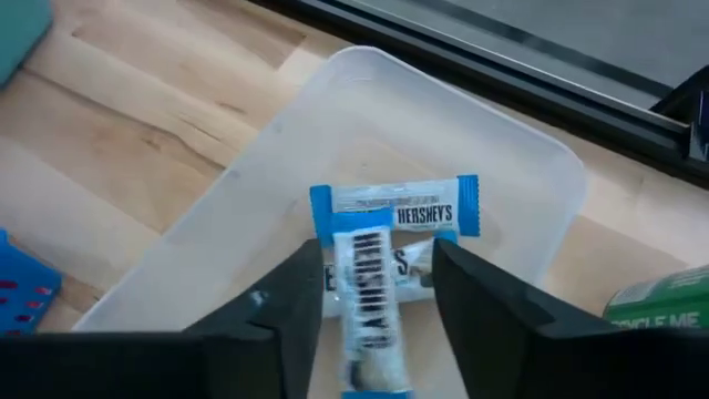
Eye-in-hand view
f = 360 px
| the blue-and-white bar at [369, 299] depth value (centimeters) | 17 |
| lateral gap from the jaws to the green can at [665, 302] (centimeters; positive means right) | 11 |
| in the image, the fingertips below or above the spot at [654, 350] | above |
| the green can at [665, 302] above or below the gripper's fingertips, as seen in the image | below |
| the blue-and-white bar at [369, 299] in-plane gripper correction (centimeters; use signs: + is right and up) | 0, -5 |
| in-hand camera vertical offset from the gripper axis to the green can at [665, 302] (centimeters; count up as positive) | -3 |
